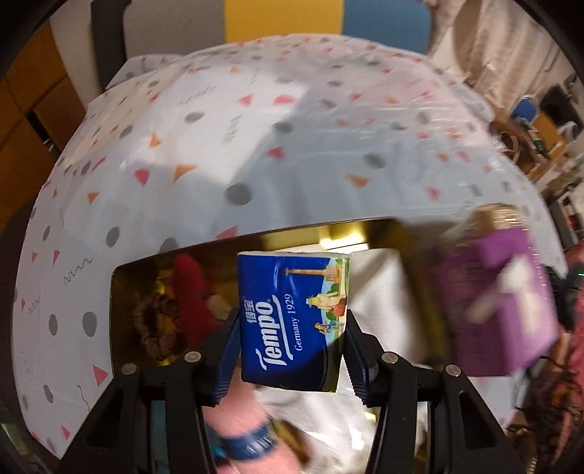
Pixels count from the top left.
Question: How far should the jaws open to grab the blue tissue pack? Tell me briefly.
Answer: That'd be about 5 centimeters.

Question: Could you check which is nearer to the camera, the blue tissue pack or the gold tray? Tell me briefly.
Answer: It looks like the blue tissue pack is nearer.

